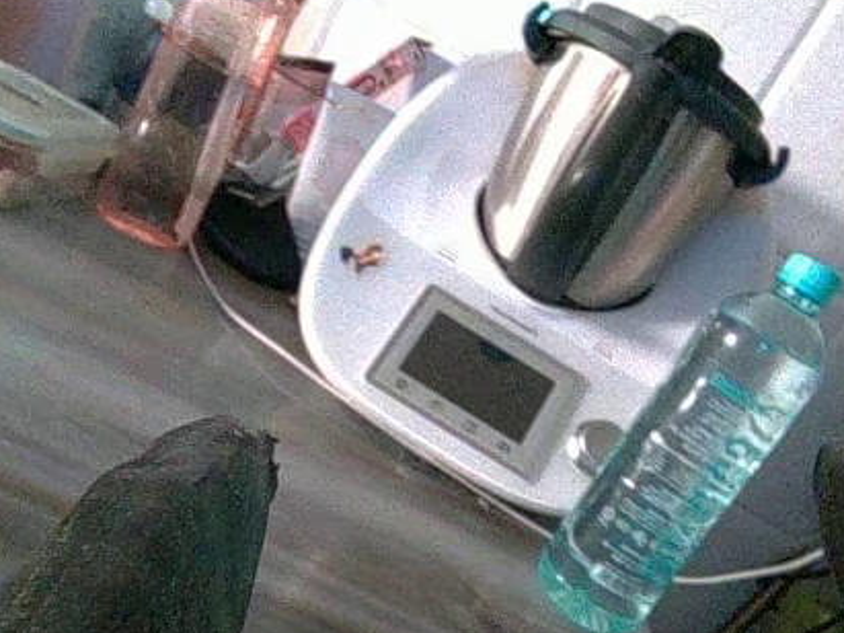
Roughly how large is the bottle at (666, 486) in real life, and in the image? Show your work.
Real span ≈ 22.3 cm
Edges: (572, 620), (824, 265)
Apparent span = √((824 − 572)² + (620 − 265)²) = 435 px
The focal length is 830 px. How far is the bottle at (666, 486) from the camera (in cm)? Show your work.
Depth = focal length × real span / apparent span = 830 × 22.3 / 435 = 42.5 cm
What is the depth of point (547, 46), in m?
0.561
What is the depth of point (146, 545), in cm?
6.9
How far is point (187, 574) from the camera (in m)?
0.074
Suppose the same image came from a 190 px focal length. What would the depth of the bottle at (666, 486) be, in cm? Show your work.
Depth = focal length × real span / apparent span = 190 × 22.3 / 435 = 9.7 cm
